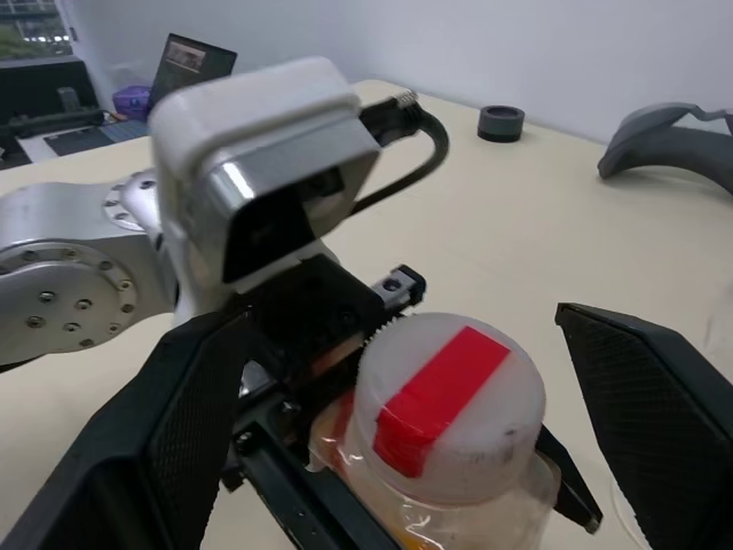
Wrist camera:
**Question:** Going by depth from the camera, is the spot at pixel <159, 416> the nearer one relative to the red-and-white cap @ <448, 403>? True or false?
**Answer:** true

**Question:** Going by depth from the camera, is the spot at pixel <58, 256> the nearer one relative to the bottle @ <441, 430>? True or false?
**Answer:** false

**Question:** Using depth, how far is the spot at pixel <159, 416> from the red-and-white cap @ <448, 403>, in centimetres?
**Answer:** It comes to 5.4 cm.

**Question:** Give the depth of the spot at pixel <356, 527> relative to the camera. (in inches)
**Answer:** It's about 4.0 in away.

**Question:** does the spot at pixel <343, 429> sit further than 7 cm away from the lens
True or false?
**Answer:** true

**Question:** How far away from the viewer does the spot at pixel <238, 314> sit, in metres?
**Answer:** About 0.089 m.

